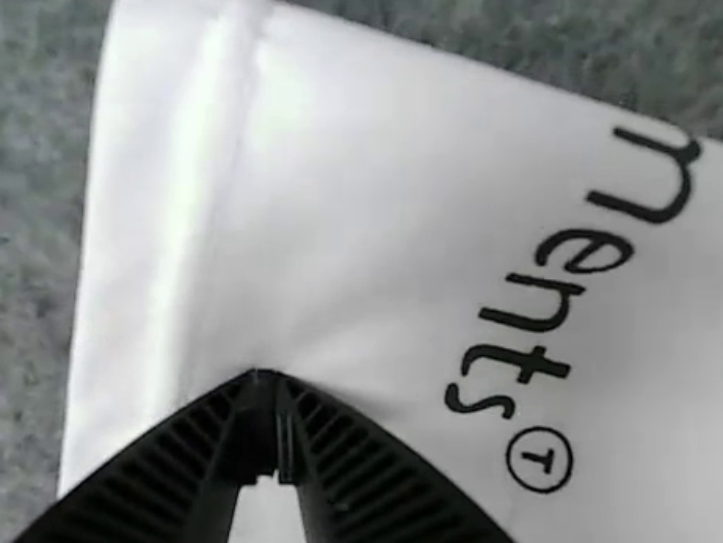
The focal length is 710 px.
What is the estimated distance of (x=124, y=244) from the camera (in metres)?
0.10

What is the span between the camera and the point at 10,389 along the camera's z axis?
11.3 centimetres

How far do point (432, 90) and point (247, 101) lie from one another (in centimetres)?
2.6

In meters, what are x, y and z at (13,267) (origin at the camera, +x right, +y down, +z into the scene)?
(-0.053, -0.001, 0.105)

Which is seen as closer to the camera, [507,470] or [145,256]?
[145,256]

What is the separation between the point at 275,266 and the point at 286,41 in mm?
33

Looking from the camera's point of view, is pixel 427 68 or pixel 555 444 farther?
pixel 555 444

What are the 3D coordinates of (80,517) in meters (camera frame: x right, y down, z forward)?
(-0.036, 0.031, 0.089)

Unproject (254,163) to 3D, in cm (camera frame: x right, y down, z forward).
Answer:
(-1.5, -1.5, 10.2)

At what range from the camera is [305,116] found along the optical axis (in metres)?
0.10

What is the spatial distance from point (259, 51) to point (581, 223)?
5.4 cm

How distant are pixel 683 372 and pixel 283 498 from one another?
7.1 cm

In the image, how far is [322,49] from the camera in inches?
3.88

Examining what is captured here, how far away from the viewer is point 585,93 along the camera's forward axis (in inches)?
4.07

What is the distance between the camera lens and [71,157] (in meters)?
0.10

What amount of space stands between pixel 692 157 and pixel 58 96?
91mm

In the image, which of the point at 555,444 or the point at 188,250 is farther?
the point at 555,444

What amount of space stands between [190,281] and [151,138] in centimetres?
2.2

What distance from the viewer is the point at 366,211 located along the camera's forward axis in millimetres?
106

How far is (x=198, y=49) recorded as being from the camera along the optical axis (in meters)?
0.10

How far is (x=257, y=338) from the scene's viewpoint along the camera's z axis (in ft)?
0.37
